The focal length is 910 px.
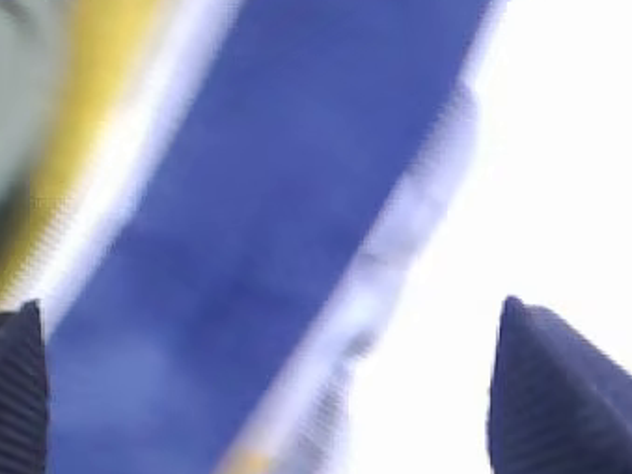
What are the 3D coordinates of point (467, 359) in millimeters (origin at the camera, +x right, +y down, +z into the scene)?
(51, 42, 320)

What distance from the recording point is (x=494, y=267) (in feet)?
1.055

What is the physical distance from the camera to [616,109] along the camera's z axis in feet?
1.057

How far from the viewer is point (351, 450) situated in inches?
12.60

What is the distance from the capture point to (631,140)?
0.321 m

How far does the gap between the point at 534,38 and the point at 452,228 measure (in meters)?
0.074

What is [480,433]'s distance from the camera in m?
0.318

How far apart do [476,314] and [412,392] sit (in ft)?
0.114

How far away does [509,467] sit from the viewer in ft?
0.381

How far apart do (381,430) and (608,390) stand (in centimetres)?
22.9

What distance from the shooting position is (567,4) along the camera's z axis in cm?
32.5

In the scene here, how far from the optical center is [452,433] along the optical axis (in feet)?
1.044

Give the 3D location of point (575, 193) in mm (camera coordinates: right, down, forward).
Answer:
(89, -15, 321)

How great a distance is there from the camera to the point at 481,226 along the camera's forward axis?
0.323 m

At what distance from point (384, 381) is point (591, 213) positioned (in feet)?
0.301

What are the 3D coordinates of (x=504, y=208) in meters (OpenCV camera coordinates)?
(0.066, -0.010, 0.323)
